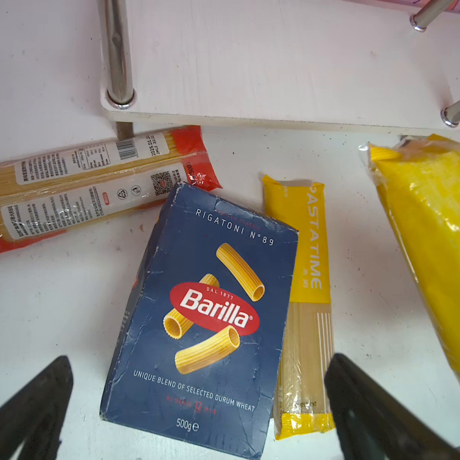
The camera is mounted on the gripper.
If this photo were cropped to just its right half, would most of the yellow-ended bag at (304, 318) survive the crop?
Yes.
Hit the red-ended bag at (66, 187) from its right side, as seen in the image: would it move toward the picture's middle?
No.
